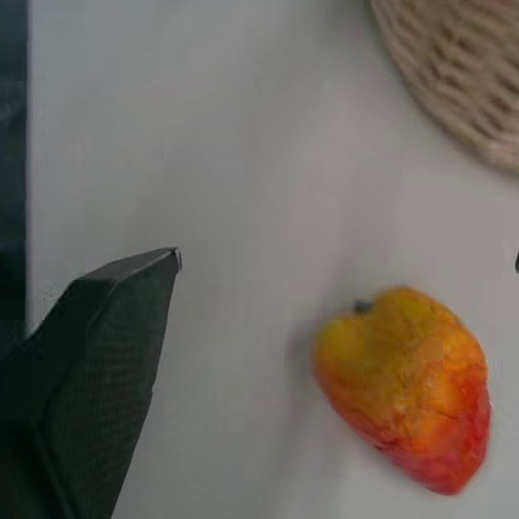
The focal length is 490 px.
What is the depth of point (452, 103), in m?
0.213
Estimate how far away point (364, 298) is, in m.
0.191
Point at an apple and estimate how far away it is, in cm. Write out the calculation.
Pixel: (405, 383)
Endpoints: (347, 314), (486, 453)
Apparent size = √((486 − 347)² + (453 − 314)²) = 197 px
True size ≈ 6.1 cm
Distance = focal length × true size / apparent size = 490 × 6.1 / 197 = 15.2 cm
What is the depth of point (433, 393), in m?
0.140
